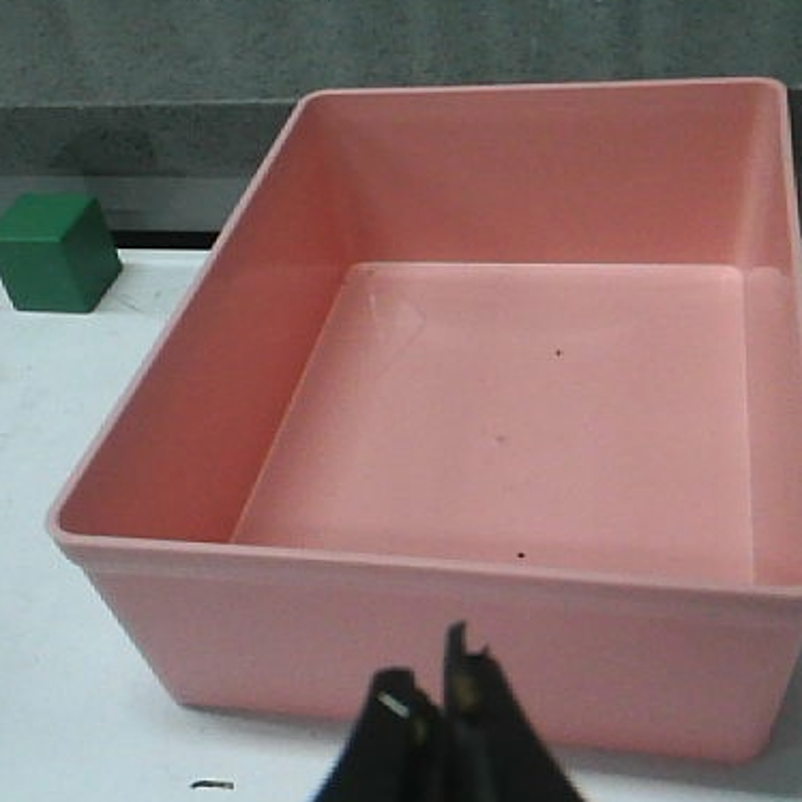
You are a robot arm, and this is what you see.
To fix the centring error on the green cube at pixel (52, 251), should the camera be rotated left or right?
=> left
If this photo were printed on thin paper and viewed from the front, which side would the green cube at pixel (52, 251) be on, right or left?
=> left
